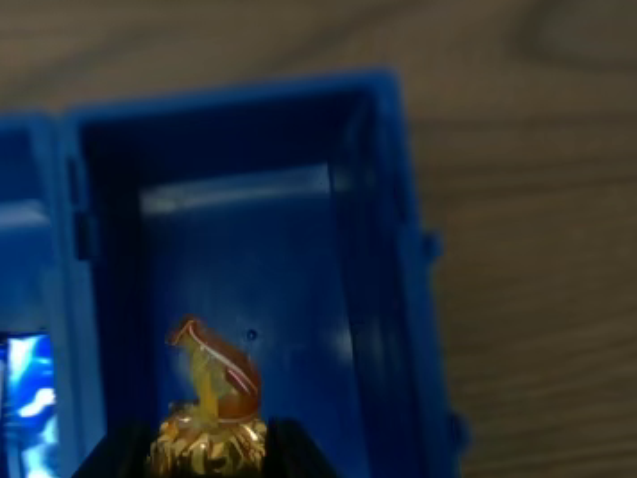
If I'm looking through this camera, how far away is the gold candy seen at (212, 423) (mm)?
81

In this picture, how far from the camera is the spot at pixel (543, 430) (mm)?
252

If I'm looking through this camera, how far away is the spot at pixel (0, 27) (mm)?
241

the depth at the spot at pixel (231, 274) (mm)?
238

